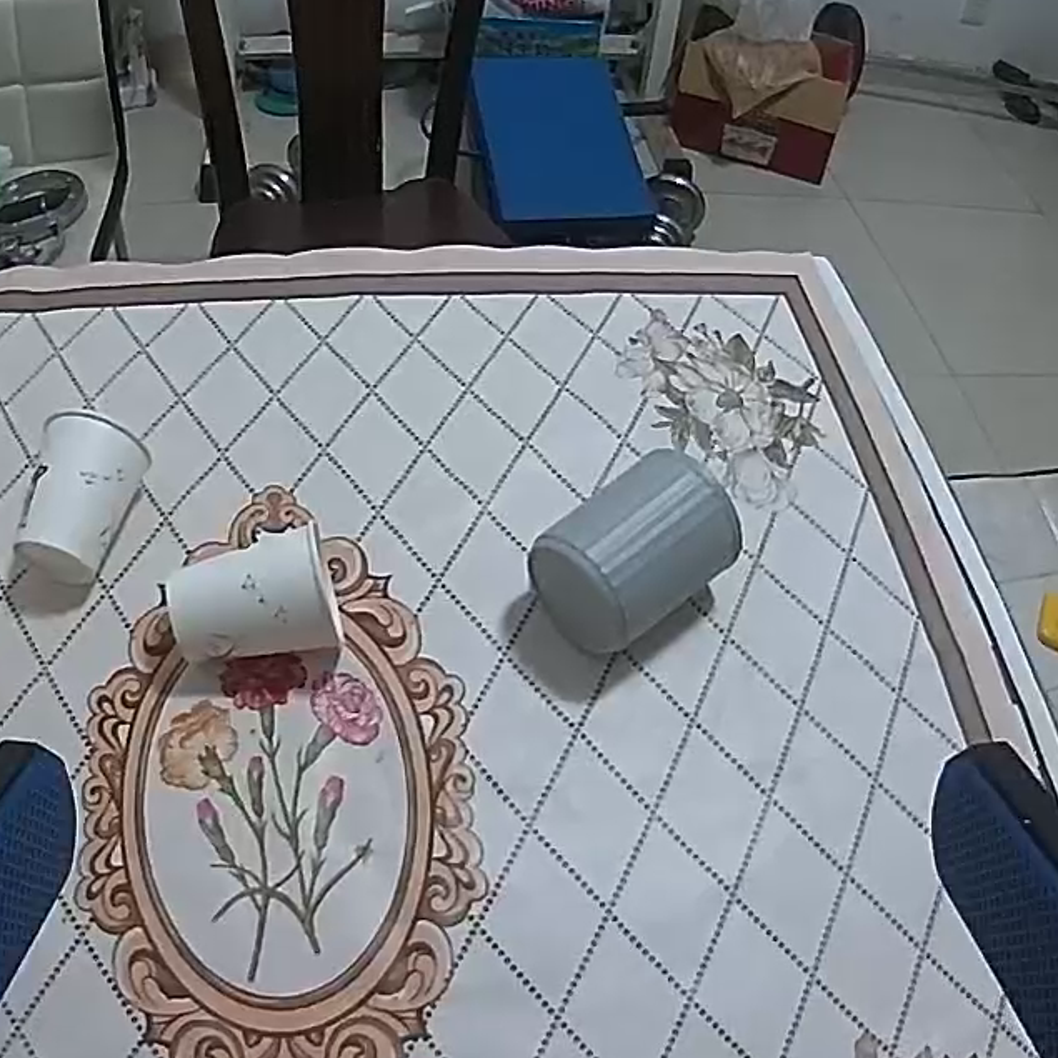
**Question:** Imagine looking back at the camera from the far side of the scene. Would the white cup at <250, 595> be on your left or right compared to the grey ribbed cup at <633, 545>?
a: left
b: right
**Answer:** b

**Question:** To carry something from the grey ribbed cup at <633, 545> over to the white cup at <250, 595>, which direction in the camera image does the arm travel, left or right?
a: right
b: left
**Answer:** b

